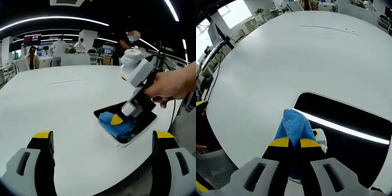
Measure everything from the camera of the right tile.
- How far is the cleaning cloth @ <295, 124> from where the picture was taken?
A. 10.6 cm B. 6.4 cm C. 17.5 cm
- A
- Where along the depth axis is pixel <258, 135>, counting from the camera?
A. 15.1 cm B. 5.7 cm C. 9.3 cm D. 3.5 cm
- A
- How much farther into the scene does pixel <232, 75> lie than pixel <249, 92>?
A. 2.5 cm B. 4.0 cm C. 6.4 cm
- C
